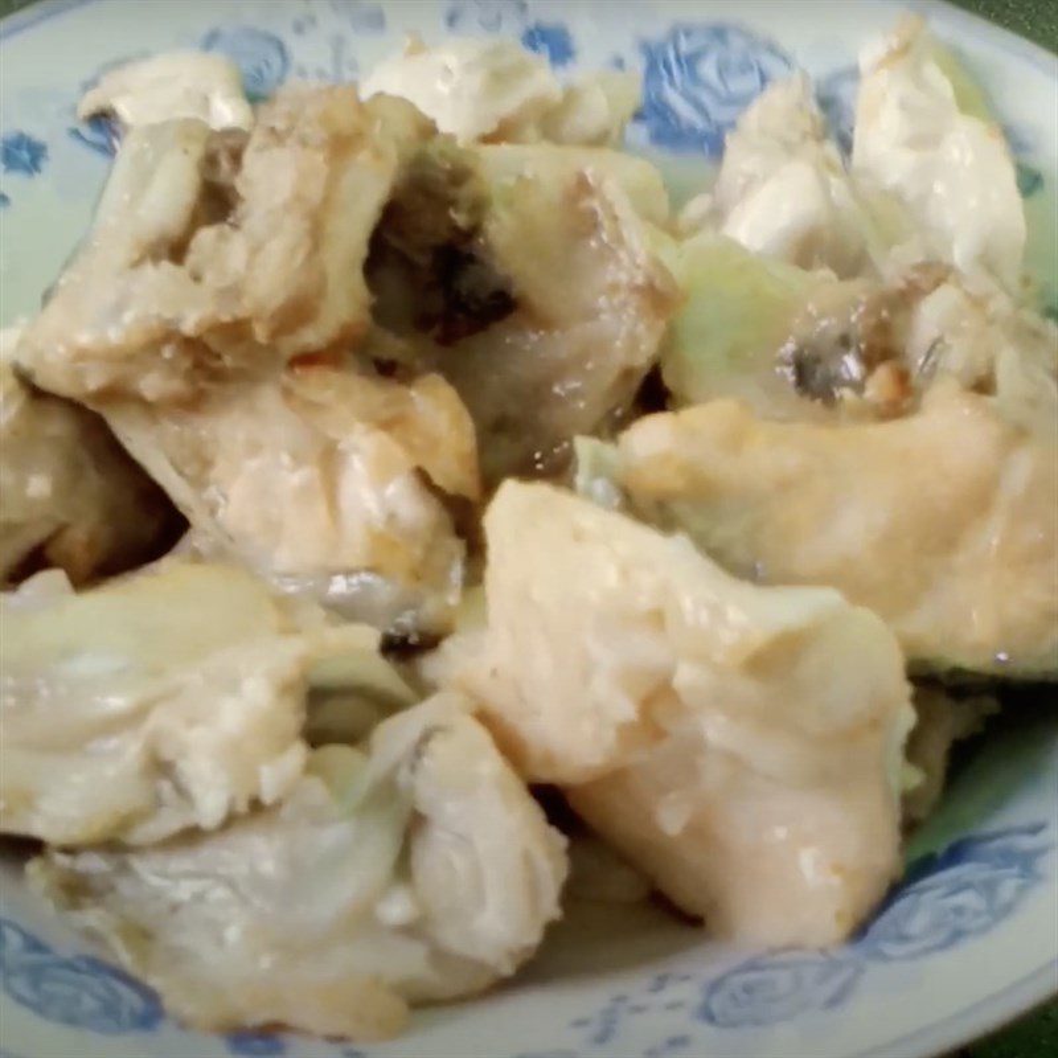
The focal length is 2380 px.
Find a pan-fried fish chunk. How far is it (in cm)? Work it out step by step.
Pixel: (336, 889)
Edge pixels: (78, 925), (554, 833)
Size in pixels = √((554 - 78)² + (925 - 833)²) = 485 px
Real size ≈ 7.5 cm
Distance = focal length · real size / size in pixels = 2380 · 7.5 / 485 = 36.8 cm
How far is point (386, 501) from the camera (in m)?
0.399
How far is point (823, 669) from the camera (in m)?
0.355
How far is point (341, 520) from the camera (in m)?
0.404
